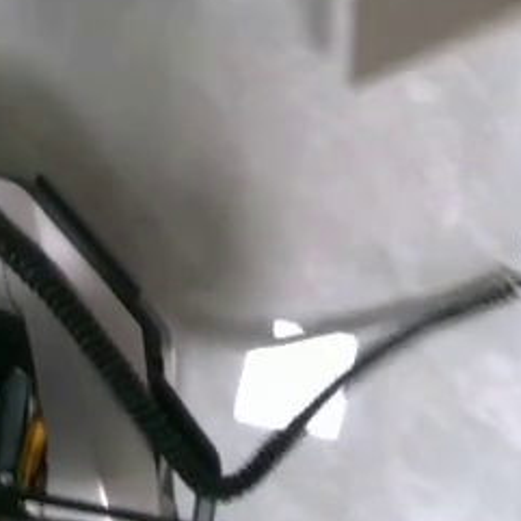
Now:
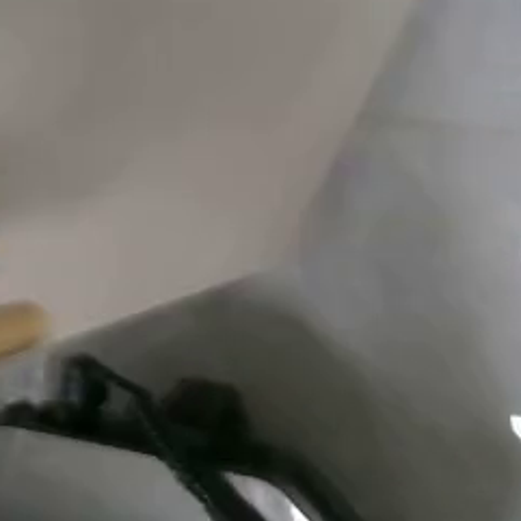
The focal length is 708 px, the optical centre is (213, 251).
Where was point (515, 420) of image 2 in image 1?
[323, 194]
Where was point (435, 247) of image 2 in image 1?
[265, 35]
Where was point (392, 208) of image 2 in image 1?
out of view
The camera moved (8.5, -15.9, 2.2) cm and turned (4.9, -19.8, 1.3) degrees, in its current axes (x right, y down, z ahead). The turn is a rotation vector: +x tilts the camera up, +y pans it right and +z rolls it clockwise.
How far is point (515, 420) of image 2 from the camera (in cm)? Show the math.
Same point in image 1: (323, 194)
Lens distortion: small
Without the rotation = (323, 194) rotated by (-4.9, 19.8, -1.3) degrees = (598, 246)
Parallax in y = 246 − 420 = -174 px
Pixels from centre = 246 − 251 = -5 px
Depth = (focal length × move down − pixels from centre × move ahead) / parallax = (708 × (-15.9) − (-5) × 2.2) / (-174) = (-11257.2 − (-11)) / (-174) = -11246.2 / (-174) = 64.6 cm
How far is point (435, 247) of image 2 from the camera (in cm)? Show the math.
Same point in image 1: (265, 35)
Lens distortion: small
Without the rotation = (265, 35) rotated by (-4.9, 19.8, -1.3) degrees = (519, 80)
Parallax in y = 80 − 247 = -167 px
Pixels from centre = 80 − 251 = -171 px
Depth = (focal length × move down − pixels from centre × move ahead) / parallax = (708 × (-15.9) − (-171) × 2.2) / (-167) = (-11257.2 − (-376.2)) / (-167) = -10881 / (-167) = 65.2 cm
